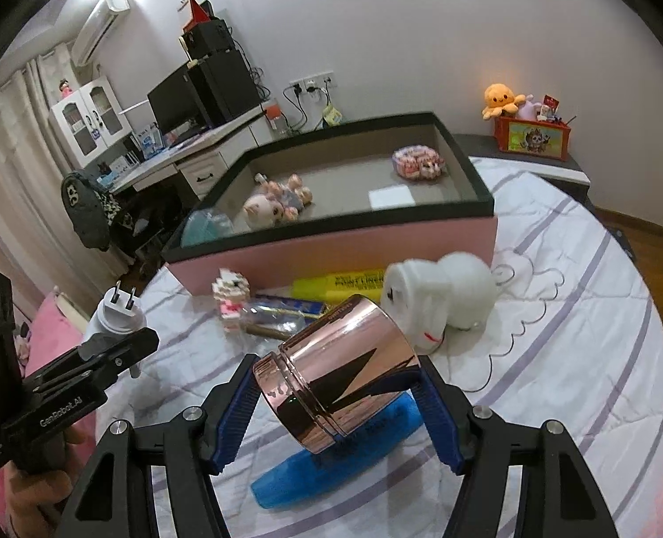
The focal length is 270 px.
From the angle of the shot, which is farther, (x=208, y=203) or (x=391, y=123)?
(x=391, y=123)

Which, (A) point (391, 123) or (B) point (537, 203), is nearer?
(B) point (537, 203)

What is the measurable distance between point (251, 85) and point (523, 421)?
5.111 feet

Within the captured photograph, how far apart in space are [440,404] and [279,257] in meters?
0.156

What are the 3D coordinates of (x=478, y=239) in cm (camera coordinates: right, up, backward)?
(9.8, 2.1, -16.3)

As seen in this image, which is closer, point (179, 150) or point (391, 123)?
point (391, 123)

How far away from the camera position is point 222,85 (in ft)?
3.280

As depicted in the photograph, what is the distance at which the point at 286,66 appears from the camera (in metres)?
1.105

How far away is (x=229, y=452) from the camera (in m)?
0.063

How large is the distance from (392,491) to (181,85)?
5.966 feet

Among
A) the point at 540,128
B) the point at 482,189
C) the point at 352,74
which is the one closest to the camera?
the point at 482,189

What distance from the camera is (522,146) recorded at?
2.728 feet

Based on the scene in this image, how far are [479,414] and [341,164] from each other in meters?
0.348

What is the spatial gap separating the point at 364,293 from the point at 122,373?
9.98 inches

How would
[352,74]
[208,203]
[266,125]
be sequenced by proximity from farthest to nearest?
[266,125]
[352,74]
[208,203]

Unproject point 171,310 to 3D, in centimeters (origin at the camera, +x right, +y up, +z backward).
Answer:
(-16.9, -4.1, -25.0)

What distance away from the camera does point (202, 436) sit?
0.062 metres

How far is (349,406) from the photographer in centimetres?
8.2

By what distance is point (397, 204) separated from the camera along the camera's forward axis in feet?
0.718

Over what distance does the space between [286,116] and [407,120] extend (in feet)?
4.100

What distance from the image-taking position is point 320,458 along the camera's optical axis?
0.369ft

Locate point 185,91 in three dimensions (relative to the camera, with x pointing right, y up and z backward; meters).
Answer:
(-0.842, 1.050, -1.169)

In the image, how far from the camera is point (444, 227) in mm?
161
